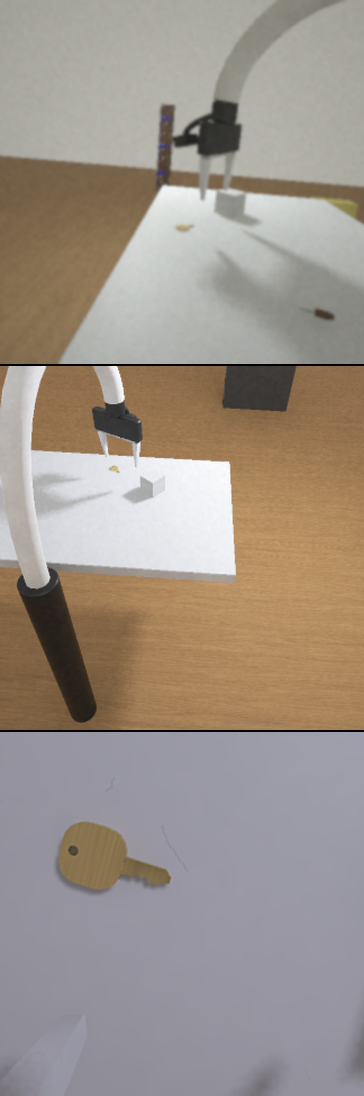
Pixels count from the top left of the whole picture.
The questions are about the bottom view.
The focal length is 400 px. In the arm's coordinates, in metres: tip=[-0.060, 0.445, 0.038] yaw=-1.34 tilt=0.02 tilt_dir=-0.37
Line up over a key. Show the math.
Key: at (102, 857)
Going straight down, the gripper lands at: (252, 935)
Error right in the image ~ -0.061 m
Error up in the image ~ 0.034 m
Image right, in the arm's axes = (cos(yaw), sin(yaw)) = (cos(-1.34), sin(-1.34)) = (0.229, -0.973)
Image up, in the arm's axes = (-sin(yaw), cos(yaw)) = (0.973, 0.229)
Move = error right * image right + error up * image up = -0.061 * (0.229, -0.973) + 0.034 * (0.973, 0.229) = (0.019, 0.067) m
Goal = tip + move = (-0.060, 0.445) + (0.019, 0.067) = (-0.041, 0.512) m
Distance to move = sqrt(0.019**2 + 0.067**2) = 0.070 m
Lined up already (within 0.02 m)? 0.070 >= 0.02, so no
